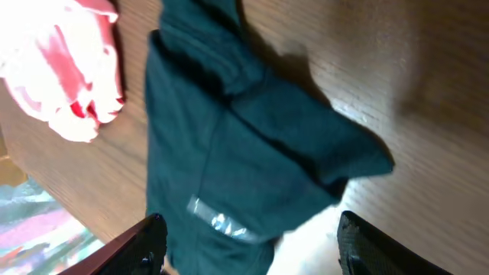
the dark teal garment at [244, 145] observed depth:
139mm
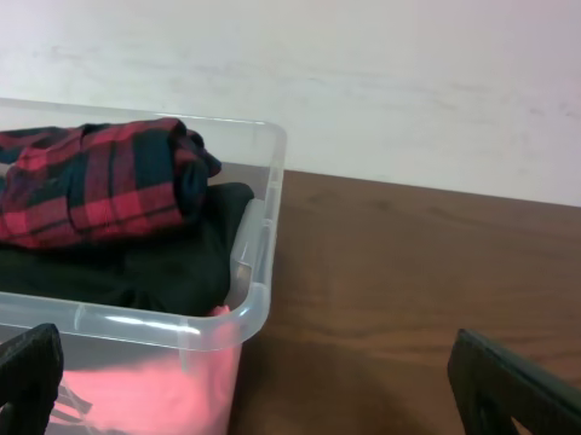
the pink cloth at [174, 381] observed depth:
196mm
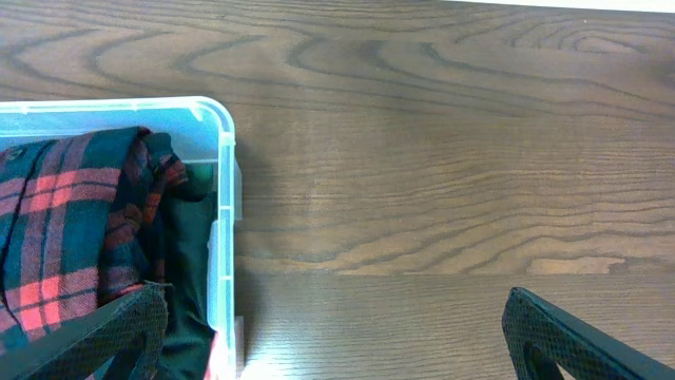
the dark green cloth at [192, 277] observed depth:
266mm
